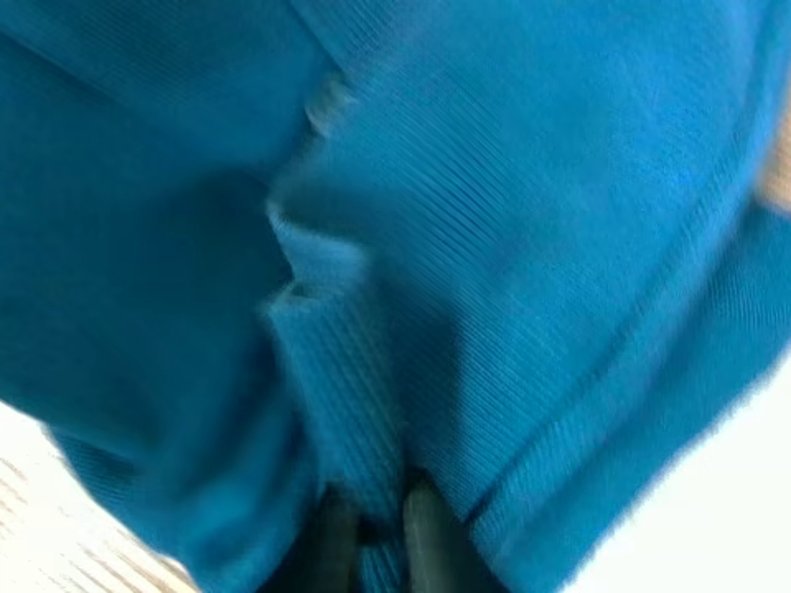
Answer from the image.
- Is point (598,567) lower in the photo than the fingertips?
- Yes.
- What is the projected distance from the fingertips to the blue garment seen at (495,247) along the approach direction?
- It's 0.074 metres.
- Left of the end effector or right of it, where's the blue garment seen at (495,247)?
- Hmm, right.
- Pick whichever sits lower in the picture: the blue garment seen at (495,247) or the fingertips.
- In the picture, the fingertips appear lower than the blue garment seen at (495,247).
